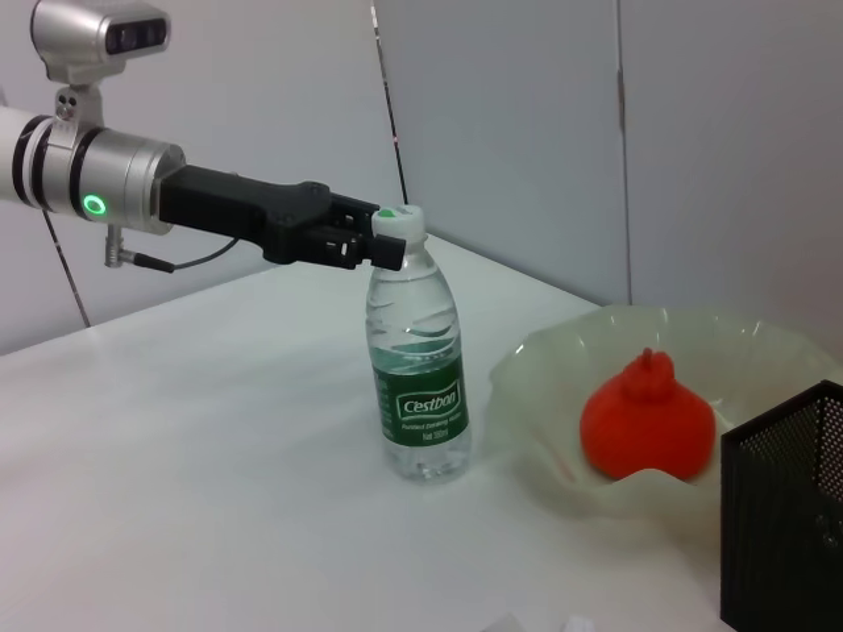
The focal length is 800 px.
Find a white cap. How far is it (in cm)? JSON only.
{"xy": [402, 223], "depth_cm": 46.2}
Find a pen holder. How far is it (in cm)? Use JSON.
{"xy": [768, 576], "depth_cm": 35.7}
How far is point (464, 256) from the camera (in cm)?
89.0
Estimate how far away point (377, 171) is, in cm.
98.8
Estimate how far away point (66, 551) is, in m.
0.519
